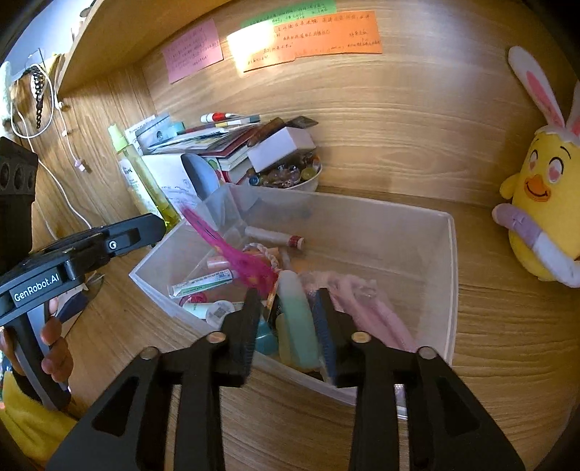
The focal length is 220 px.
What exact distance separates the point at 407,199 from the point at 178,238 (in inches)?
12.31

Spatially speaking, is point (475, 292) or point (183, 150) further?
point (183, 150)

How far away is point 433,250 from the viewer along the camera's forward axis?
0.585 ft

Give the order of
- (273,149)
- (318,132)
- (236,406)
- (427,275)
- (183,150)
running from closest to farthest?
(236,406)
(427,275)
(183,150)
(273,149)
(318,132)

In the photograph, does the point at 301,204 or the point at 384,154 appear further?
the point at 384,154

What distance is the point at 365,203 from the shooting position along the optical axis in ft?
0.62

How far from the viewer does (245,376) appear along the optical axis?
65mm

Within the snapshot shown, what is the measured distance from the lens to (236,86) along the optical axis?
295mm

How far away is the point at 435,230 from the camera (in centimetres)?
16.6

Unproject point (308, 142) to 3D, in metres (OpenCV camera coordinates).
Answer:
(0.032, -0.140, 0.295)

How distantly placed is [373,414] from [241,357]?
0.05 metres

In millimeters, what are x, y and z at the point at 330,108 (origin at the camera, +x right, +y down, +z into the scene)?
(62, -185, 271)

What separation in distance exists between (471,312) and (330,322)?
0.18 metres

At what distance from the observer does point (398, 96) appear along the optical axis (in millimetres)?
216

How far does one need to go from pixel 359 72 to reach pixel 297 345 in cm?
30.4

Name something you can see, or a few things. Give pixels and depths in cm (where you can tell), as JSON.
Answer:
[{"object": "box", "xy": [450, 272], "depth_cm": 11.9}, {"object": "bottle", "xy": [295, 308], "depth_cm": 11.1}, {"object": "shelf", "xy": [120, 44]}]

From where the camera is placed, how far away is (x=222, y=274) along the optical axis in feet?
0.76

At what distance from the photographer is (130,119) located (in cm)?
33.3
